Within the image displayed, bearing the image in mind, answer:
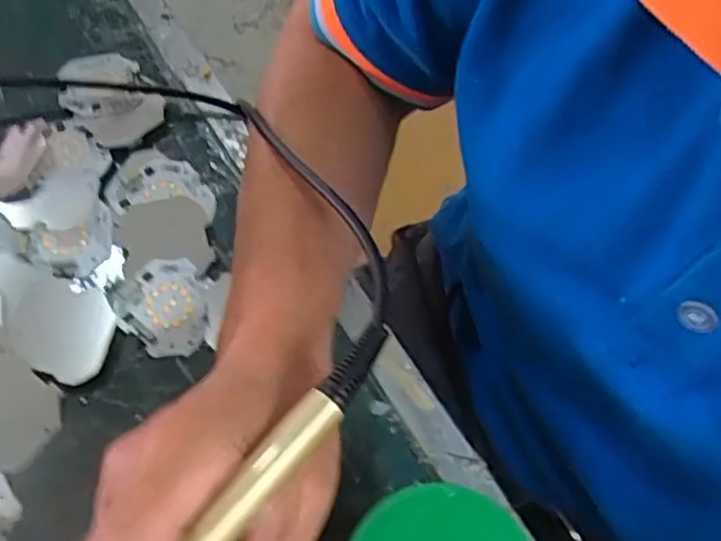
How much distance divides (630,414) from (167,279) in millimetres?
222

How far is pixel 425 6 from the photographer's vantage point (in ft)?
1.005

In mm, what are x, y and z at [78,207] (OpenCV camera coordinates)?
(-148, -33, 362)

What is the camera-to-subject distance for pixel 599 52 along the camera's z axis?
0.792ft

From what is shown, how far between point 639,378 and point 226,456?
0.161 m

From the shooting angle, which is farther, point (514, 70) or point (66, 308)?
point (66, 308)

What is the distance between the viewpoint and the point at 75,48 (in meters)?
0.419

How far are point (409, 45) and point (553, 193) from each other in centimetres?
10.0

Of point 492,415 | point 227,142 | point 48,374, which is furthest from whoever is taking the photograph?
point 492,415

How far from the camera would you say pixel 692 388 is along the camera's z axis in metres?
0.257

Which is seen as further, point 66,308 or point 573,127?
point 66,308

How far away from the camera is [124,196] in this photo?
36.4cm

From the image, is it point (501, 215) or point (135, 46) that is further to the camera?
point (135, 46)

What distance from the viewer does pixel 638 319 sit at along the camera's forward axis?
261 millimetres

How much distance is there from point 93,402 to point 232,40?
1208 mm

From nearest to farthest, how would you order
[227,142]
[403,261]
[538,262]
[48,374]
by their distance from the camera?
[538,262] → [48,374] → [227,142] → [403,261]

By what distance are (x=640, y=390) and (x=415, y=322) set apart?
0.209 metres

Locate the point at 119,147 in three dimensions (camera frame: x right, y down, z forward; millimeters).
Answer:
(-132, -67, 378)

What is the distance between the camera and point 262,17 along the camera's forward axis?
143.2 cm

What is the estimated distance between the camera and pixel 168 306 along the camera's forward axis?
347 millimetres

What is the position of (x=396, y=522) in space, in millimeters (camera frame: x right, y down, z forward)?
(13, 89, 251)

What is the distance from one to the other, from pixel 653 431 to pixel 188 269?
8.84 inches

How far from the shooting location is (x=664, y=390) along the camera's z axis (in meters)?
0.269
